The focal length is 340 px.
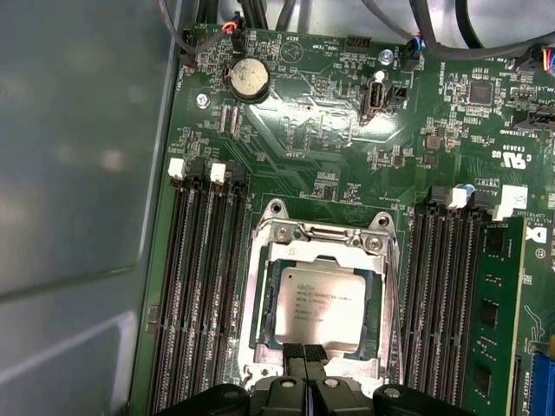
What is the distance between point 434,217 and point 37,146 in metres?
0.166

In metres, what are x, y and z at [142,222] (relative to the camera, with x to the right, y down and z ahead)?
(-0.068, 0.005, 0.173)

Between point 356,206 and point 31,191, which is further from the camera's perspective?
point 356,206

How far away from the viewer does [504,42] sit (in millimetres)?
196

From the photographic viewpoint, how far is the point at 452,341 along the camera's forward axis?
17.0cm

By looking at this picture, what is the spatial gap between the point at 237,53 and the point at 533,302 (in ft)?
0.666

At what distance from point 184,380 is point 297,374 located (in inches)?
3.11

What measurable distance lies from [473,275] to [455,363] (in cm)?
4.5

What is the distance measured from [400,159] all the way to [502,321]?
88 mm

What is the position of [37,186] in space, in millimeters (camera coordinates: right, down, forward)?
(-70, -8, 98)

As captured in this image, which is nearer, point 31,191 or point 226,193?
point 31,191

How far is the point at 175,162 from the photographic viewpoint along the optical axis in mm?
165

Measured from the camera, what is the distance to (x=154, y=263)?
0.583 feet

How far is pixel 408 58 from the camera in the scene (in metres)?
0.172

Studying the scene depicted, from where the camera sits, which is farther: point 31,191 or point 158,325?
point 158,325

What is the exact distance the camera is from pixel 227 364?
6.89 inches

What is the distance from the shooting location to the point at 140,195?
167mm

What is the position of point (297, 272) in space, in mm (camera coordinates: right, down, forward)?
(10, 30, 170)

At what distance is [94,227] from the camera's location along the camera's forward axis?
0.428 feet

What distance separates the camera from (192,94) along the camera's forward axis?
0.185m

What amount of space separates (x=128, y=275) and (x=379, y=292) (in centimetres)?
12.3
